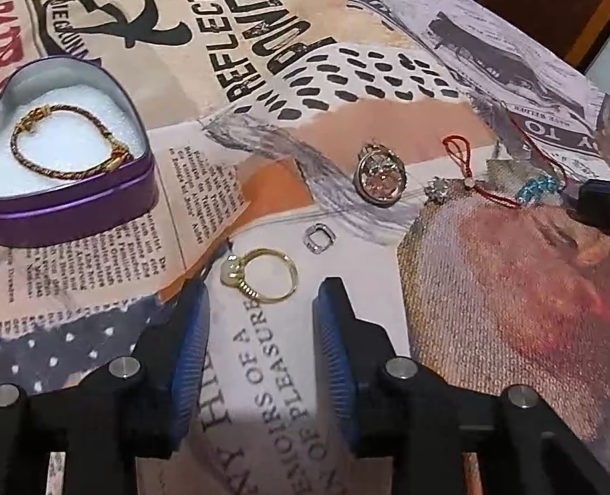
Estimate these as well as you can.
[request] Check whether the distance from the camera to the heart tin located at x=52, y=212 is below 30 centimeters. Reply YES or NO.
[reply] YES
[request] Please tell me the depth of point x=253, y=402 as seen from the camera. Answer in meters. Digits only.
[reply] 0.109
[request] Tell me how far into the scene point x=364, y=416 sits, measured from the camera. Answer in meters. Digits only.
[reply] 0.075
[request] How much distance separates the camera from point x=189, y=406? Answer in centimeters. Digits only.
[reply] 8.7
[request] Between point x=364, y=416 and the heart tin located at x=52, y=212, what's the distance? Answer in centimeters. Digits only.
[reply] 13.8
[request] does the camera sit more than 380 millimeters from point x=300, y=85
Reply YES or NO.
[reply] NO
